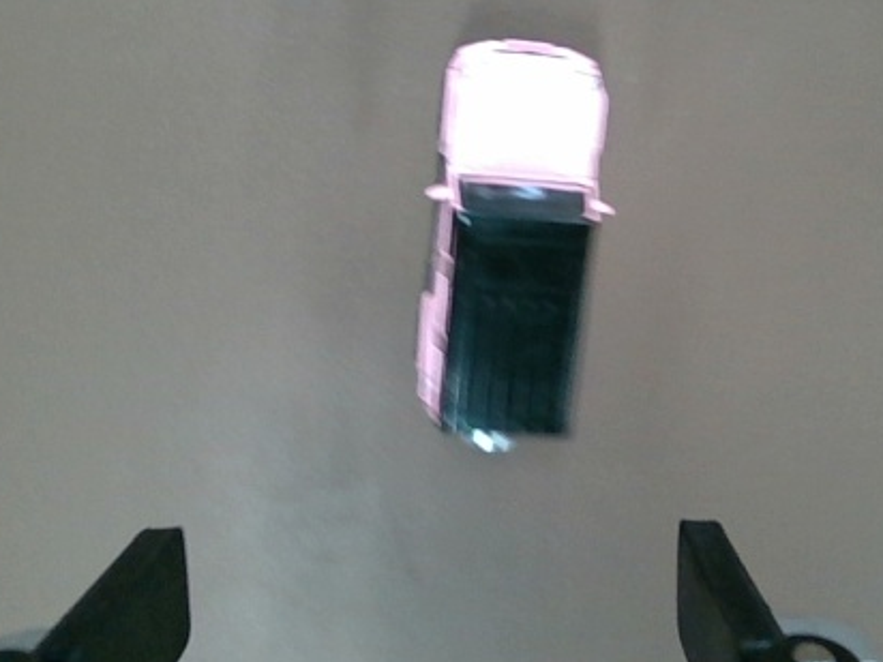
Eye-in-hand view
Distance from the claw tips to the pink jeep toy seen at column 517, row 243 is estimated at 4 inches.
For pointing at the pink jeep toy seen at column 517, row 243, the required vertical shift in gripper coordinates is up.
